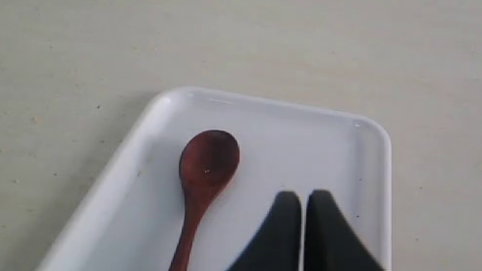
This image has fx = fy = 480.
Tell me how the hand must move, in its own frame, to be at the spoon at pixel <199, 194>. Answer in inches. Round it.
left 3; down 4; forward 7
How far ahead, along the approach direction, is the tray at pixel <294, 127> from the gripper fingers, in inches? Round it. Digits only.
10
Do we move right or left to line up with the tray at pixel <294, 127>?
left
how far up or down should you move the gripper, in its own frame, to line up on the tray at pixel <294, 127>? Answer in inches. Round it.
down 4
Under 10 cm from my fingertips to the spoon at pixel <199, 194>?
No
